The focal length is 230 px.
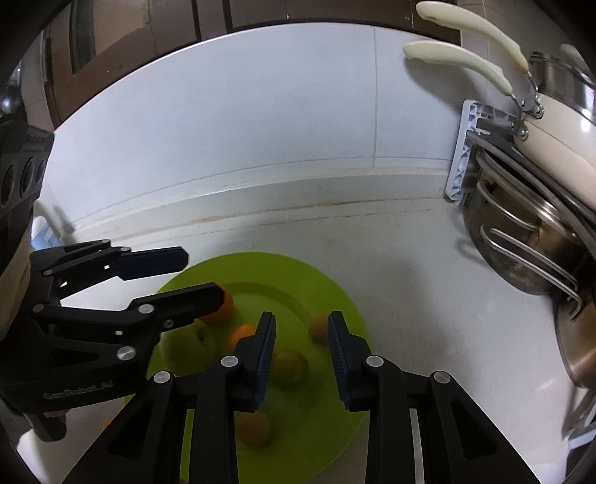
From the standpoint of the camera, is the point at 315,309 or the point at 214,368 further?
the point at 315,309

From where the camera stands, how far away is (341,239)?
0.267m

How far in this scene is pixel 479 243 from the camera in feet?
0.729

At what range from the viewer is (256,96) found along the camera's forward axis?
0.215m

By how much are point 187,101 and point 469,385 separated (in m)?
0.414

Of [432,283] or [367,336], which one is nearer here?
[367,336]

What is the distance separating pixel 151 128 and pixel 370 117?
284 mm

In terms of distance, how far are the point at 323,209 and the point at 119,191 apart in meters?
0.330

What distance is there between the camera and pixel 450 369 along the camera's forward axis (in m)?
0.146

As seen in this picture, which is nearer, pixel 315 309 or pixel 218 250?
pixel 315 309

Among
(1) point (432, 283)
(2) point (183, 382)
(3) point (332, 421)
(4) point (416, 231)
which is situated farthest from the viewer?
(4) point (416, 231)

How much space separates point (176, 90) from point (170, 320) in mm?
265

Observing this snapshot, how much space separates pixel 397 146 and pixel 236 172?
0.730 feet

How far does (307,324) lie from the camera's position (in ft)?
0.601

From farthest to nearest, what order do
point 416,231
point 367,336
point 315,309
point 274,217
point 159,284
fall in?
point 274,217
point 416,231
point 159,284
point 315,309
point 367,336

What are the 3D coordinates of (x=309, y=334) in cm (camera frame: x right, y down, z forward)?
(0.6, 6.2, 17.5)

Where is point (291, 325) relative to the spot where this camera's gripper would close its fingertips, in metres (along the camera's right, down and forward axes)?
(-0.009, 0.023, 0.059)

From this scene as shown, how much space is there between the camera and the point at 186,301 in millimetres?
103

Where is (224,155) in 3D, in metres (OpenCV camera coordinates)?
(-0.100, -0.130, 0.266)

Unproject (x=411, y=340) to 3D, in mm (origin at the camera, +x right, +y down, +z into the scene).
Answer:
(94, 73, 172)

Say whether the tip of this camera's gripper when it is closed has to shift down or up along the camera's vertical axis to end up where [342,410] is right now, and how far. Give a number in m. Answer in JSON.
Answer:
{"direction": "down", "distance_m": 0.067}

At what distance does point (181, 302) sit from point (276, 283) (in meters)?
0.115

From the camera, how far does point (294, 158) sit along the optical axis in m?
0.279

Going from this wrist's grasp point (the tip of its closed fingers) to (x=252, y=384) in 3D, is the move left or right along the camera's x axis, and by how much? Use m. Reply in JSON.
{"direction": "left", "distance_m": 0.019}

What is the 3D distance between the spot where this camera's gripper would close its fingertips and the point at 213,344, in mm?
80

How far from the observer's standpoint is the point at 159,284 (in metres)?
0.240

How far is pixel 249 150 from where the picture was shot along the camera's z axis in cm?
26.5
